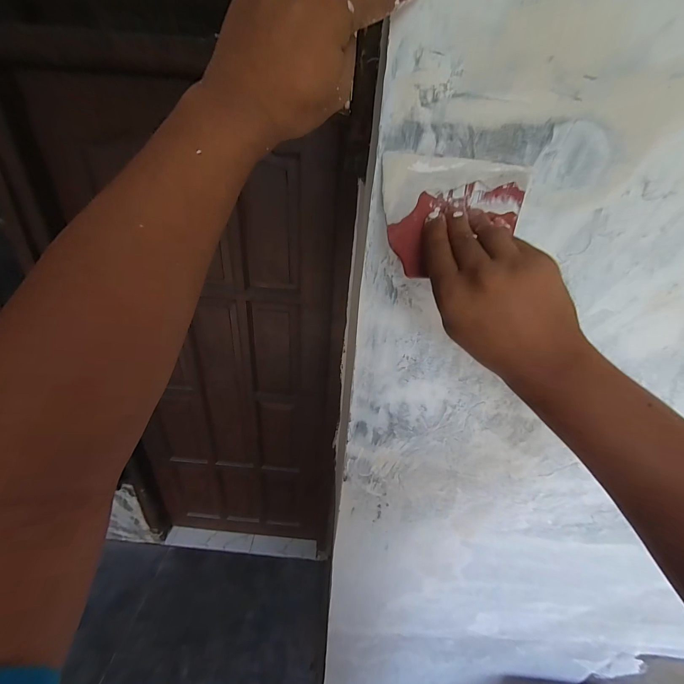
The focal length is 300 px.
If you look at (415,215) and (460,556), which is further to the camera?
(460,556)

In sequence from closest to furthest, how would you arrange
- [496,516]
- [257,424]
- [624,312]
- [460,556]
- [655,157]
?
[655,157]
[624,312]
[496,516]
[460,556]
[257,424]

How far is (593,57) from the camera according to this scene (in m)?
0.218

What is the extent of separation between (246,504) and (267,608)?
41.7 cm

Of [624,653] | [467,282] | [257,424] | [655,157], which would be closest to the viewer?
[467,282]

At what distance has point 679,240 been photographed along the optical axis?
27.0cm

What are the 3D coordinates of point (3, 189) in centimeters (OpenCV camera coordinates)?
(-83.6, -37.7, 73.7)

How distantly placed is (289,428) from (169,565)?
922 mm

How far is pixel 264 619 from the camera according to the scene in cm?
124.8

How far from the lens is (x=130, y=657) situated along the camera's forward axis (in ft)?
3.673

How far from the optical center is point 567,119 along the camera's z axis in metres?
0.236

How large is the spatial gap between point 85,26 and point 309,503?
1653 millimetres

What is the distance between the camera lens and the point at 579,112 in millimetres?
233

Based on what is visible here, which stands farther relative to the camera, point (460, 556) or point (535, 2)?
point (460, 556)

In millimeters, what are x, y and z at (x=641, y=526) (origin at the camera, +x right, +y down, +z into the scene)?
(193, 118, 192)

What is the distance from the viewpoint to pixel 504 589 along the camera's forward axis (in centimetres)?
58.1

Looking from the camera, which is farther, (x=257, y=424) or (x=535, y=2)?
(x=257, y=424)

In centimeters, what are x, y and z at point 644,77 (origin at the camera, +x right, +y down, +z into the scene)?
(22.2, -19.4, 22.0)

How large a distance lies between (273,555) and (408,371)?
5.102 ft

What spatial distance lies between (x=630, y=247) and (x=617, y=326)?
8.3cm

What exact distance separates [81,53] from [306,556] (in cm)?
189.8

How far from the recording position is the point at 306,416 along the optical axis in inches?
45.38

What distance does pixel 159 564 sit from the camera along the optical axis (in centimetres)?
138.3
